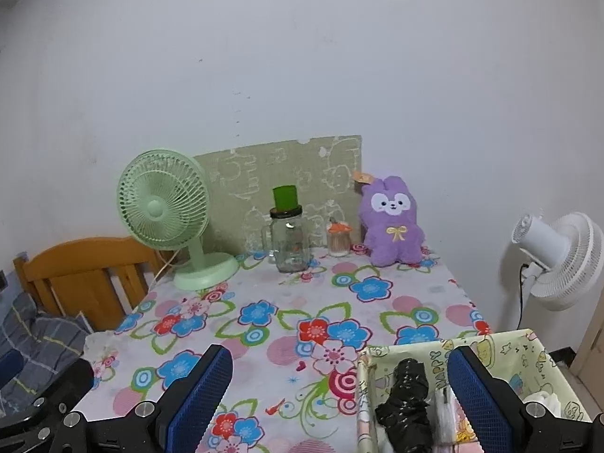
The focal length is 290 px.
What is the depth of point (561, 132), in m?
0.625
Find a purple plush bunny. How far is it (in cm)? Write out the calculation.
Position in the image: (387, 210)
Endpoints: (365, 226), (416, 217)
Size in pixels = √((416 − 365)² + (226 − 217)²) = 52 px
Actual size ≈ 11.7 cm
Distance = focal length × actual size ÷ size in pixels = 290 × 11.7 ÷ 52 = 65.2 cm
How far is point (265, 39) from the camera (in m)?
0.519
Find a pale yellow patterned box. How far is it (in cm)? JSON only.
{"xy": [515, 357], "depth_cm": 27.3}
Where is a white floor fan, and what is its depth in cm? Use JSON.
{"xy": [567, 251], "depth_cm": 58.3}
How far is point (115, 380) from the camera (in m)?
0.343
